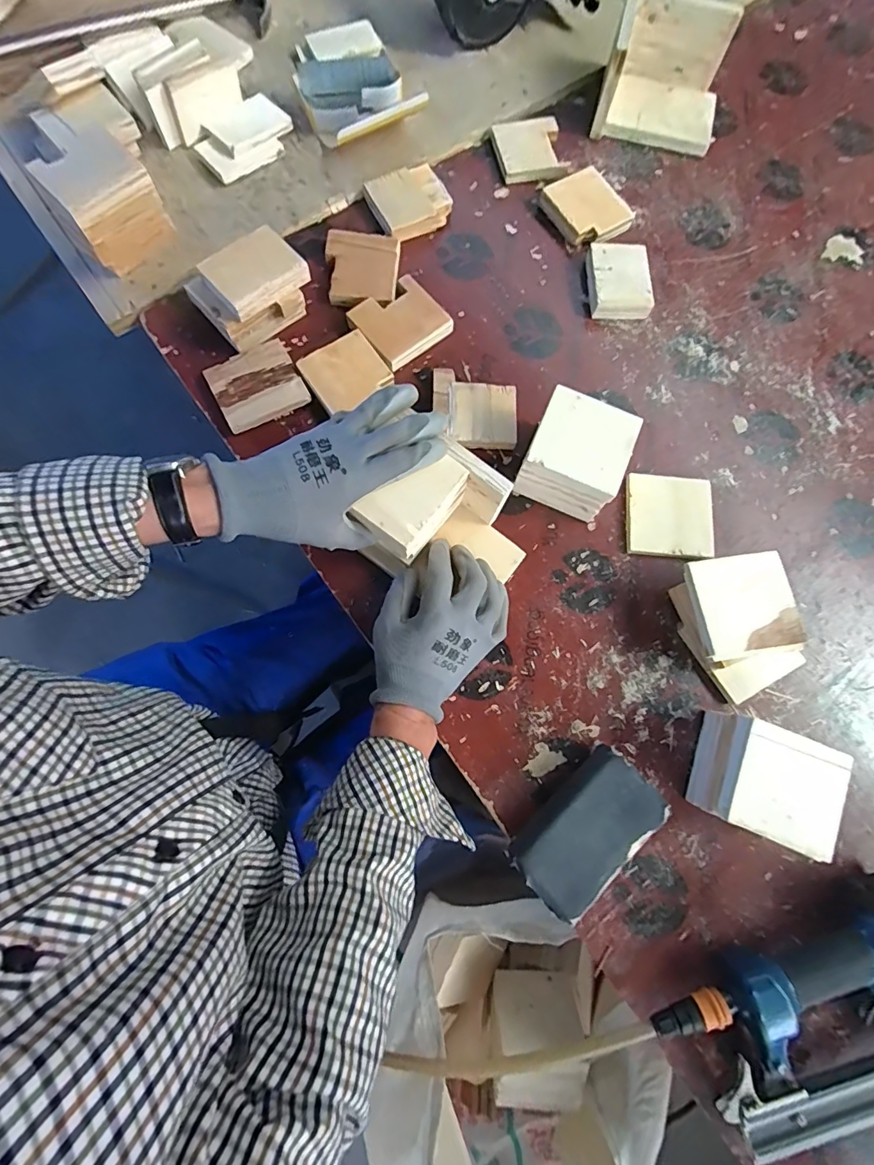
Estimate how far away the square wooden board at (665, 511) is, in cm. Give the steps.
Opposite edges: (625, 516), (713, 516)
Physical span ≈ 9.5 cm
Span in pixels = 713 − 625 = 88 px
Focal length ≈ 480 px
Distance from the camera = focal length × physical span / span in pixels = 480 × 9.5 / 88 = 51.8 cm
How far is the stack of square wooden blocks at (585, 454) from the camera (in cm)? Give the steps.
Opposite edges: (602, 401), (558, 512)
Physical span ≈ 12.2 cm
Span in pixels = √((602 − 558)² + (512 − 401)²) = 119 px
Distance from the camera = focal length × physical span / span in pixels = 480 × 12.2 / 119 = 49.2 cm
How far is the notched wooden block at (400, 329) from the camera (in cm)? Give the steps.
Opposite edges: (370, 344), (434, 299)
Physical span ≈ 8.9 cm
Span in pixels = √((434 − 370)² + (344 − 299)²) = 78 px
Distance from the camera = focal length × physical span / span in pixels = 480 × 8.9 / 78 = 54.8 cm
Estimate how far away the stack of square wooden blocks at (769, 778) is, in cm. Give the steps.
Opposite edges: (694, 752), (843, 811)
Physical span ≈ 14.6 cm
Span in pixels = √((843 − 694)² + (811 − 752)²) = 160 px
Distance from the camera = focal length × physical span / span in pixels = 480 × 14.6 / 160 = 43.8 cm
